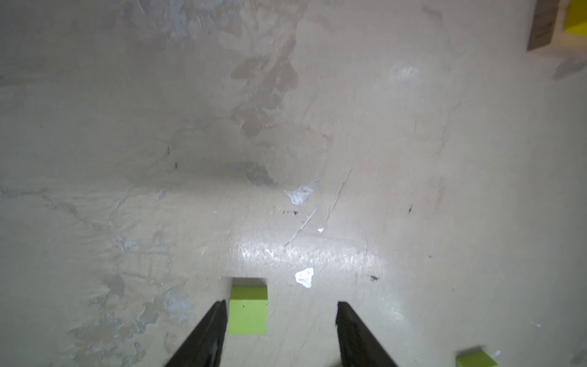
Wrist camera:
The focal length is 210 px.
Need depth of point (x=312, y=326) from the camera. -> 188 millimetres
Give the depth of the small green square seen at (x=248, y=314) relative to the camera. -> 164 millimetres
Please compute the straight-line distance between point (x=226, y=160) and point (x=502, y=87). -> 235 millimetres
